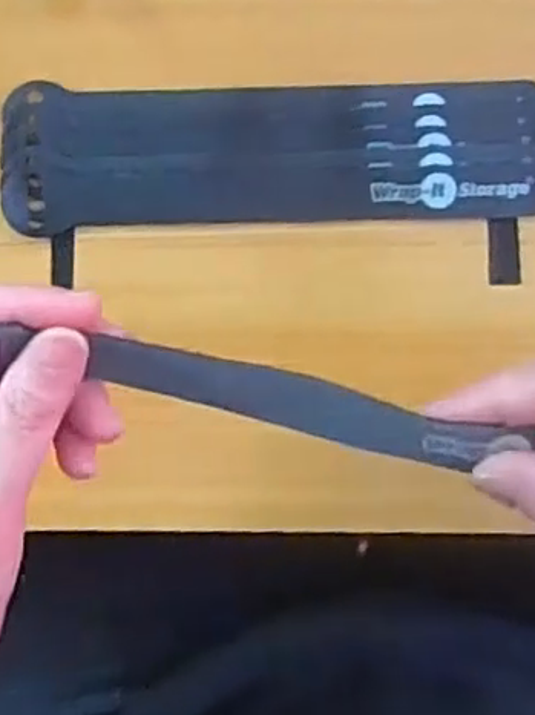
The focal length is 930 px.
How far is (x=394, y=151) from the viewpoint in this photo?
335mm

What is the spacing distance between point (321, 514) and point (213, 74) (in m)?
0.167

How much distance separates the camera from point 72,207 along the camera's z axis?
0.339 m

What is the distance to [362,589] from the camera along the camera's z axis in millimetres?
432

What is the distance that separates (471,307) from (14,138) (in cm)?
17.8

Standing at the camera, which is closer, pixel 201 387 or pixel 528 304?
pixel 201 387

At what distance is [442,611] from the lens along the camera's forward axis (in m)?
0.404

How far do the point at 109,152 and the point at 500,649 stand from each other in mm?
225

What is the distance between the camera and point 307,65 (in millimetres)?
335

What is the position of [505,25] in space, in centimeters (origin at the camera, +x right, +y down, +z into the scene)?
(8.9, -12.3, 33.4)

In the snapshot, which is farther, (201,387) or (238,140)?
(238,140)

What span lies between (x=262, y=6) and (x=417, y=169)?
0.086 m

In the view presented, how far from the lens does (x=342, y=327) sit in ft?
1.120

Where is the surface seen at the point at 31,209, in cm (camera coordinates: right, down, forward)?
(-8.7, -5.5, 33.6)

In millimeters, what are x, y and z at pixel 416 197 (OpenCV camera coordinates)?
(54, -59, 337)

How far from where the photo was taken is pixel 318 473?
0.356 meters

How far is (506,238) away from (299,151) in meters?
0.082

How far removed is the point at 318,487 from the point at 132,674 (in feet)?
0.444

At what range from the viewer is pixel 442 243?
339 millimetres

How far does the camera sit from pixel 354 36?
0.334m
